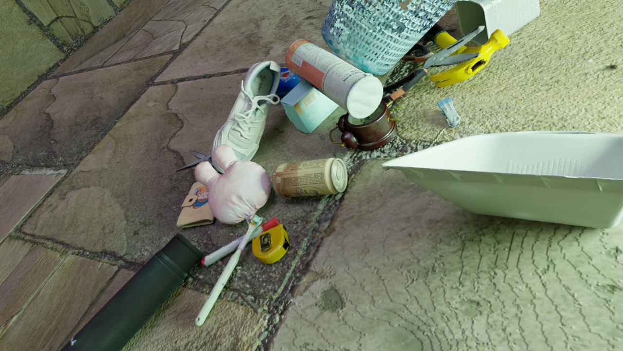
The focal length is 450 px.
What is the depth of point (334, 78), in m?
0.748
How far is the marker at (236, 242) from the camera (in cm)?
73.9
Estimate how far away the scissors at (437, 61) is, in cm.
79.2
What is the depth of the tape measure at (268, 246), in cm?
69.5
